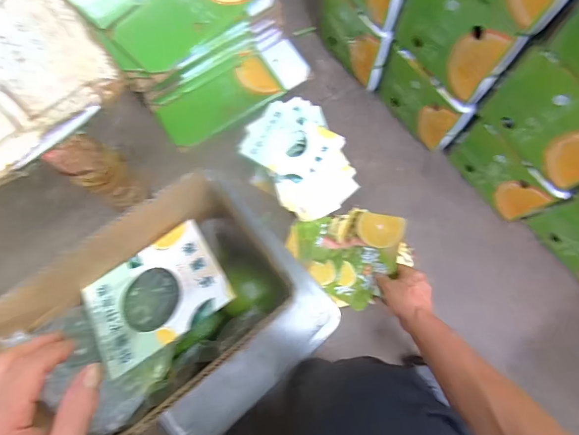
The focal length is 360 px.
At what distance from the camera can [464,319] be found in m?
0.649

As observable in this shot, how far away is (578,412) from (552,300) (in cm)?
17.8

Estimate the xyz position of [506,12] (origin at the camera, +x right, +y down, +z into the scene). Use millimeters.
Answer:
(250, -235, 399)

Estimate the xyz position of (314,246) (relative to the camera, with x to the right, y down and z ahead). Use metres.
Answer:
(0.048, 0.054, 0.672)

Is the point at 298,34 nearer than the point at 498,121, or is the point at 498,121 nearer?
the point at 498,121

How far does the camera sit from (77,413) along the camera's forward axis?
255 mm

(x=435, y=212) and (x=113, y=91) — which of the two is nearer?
(x=113, y=91)

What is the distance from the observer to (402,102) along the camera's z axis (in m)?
0.692

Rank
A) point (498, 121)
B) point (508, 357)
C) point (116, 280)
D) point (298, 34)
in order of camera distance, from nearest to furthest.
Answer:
point (116, 280) < point (498, 121) < point (508, 357) < point (298, 34)

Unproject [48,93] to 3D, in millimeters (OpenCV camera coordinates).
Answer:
(-264, -137, 391)

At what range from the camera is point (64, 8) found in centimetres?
37.3

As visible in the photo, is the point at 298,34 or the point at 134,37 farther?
the point at 298,34

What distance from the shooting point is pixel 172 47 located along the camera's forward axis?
0.664 m

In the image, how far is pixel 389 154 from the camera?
70.7 centimetres

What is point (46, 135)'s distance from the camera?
403mm

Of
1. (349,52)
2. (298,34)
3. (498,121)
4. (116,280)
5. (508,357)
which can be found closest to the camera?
(116,280)

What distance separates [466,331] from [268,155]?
47.4 cm

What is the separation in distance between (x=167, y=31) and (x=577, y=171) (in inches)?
27.74

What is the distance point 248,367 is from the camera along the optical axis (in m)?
0.530

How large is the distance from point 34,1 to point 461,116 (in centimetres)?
58.1

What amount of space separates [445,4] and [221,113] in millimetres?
455

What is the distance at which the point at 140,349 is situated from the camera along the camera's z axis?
358mm

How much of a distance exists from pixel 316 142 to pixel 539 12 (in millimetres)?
339
